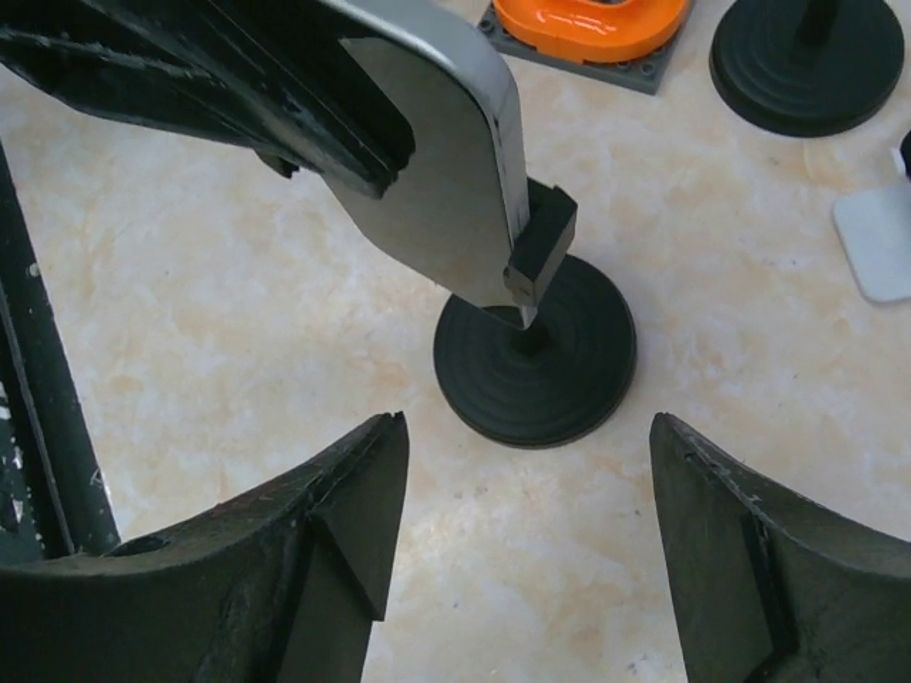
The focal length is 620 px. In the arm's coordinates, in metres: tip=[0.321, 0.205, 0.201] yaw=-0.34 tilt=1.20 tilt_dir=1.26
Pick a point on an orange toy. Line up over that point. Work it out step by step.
Orange toy: pixel (580, 32)
Where the gripper would land: (561, 498)
Offset right in the picture ≈ 0.017 m
Offset up in the picture ≈ 0.276 m
Picture right, in the arm's axes = (cos(yaw), sin(yaw)) = (cos(-0.34), sin(-0.34)) = (0.943, -0.333)
Picture up, in the arm's axes = (-sin(yaw), cos(yaw)) = (0.333, 0.943)
Move = offset right × picture right + offset up × picture up = 0.017 × (0.943, -0.333) + 0.276 × (0.333, 0.943) = (0.108, 0.255) m
Goal = tip + move = (0.321, 0.205) + (0.108, 0.255) = (0.429, 0.460) m
Length of the move = √(0.108² + 0.255²) = 0.277 m
Lined up before the move (within 0.02 m)? 0.277 ≥ 0.02, so no
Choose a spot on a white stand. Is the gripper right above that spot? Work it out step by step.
White stand: pixel (903, 271)
Where the gripper would land: (561, 498)
Offset right in the picture ≈ 0.187 m
Offset up in the picture ≈ 0.116 m
Picture right, in the arm's axes = (cos(yaw), sin(yaw)) = (cos(-0.34), sin(-0.34)) = (0.943, -0.333)
Picture up, in the arm's axes = (-sin(yaw), cos(yaw)) = (0.333, 0.943)
Move = offset right × picture right + offset up × picture up = 0.187 × (0.943, -0.333) + 0.116 × (0.333, 0.943) = (0.215, 0.047) m
Goal = tip + move = (0.321, 0.205) + (0.215, 0.047) = (0.536, 0.252) m
Length of the move = √(0.215² + 0.047²) = 0.220 m
Lined up (within 0.02 m)? 0.220 ≥ 0.02, so no
